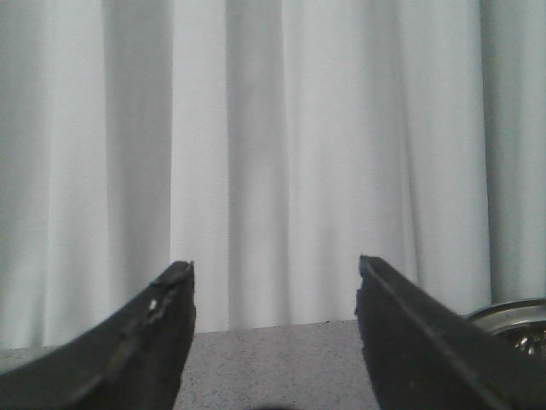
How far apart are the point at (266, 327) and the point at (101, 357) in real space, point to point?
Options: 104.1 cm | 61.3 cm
61.3 cm

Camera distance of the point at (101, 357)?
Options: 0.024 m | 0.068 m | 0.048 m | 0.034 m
0.068 m

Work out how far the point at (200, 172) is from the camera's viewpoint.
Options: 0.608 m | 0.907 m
0.608 m

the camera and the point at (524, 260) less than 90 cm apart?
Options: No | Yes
Yes

